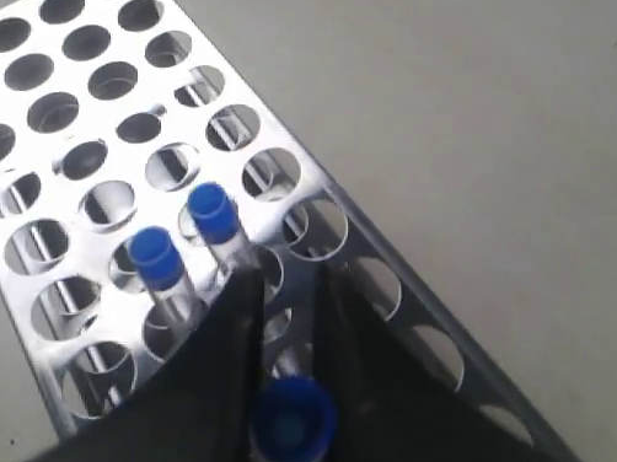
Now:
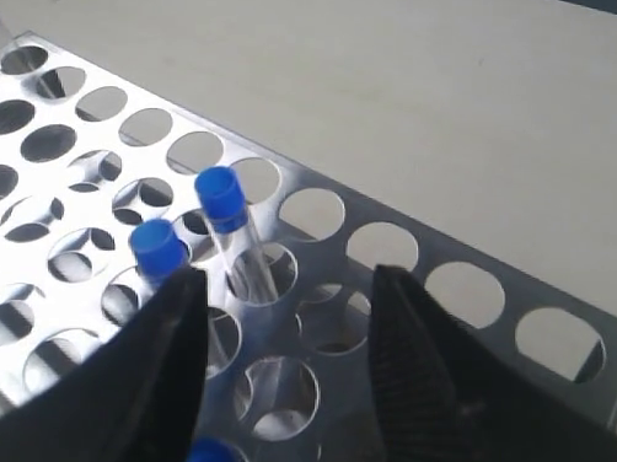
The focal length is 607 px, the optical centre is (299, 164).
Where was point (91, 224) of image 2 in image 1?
[124, 178]
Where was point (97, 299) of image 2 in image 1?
[107, 256]
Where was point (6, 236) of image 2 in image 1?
[54, 170]
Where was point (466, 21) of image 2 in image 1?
out of view
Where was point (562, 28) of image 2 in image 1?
out of view
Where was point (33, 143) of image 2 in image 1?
[100, 77]
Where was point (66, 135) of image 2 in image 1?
[130, 76]
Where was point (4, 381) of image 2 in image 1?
[16, 310]
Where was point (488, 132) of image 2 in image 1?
[588, 136]
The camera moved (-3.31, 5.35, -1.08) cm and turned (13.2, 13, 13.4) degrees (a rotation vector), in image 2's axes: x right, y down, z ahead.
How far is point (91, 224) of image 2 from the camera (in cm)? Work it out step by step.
Same point in image 1: (124, 178)
Lens distortion: small
Corrected for the turn = (124, 178) rotated by (-13.2, -13, -13.4) degrees = (-22, 394)
Shift in y = 394 - 224 = 170 px
Pixels from centre = 394 - 164 = 230 px
Depth = (focal length * move down - pixels from centre * move ahead) / shift = (607 * 5.35 - 230 * (-1.08)) / 170 = (3247.45 - (-248.4)) / 170 = 3495.85 / 170 = 20.6 cm
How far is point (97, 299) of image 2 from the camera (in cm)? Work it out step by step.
Same point in image 1: (107, 256)
Lens distortion: small
Corrected for the turn = (107, 256) rotated by (-13.2, -13, -13.4) degrees = (-30, 495)
Shift in y = 495 - 299 = 196 px
Pixels from centre = 495 - 164 = 331 px
Depth = (focal length * move down - pixels from centre * move ahead) / shift = (607 * 5.35 - 331 * (-1.08)) / 196 = (3247.45 - (-357.48)) / 196 = 3604.93 / 196 = 18.4 cm
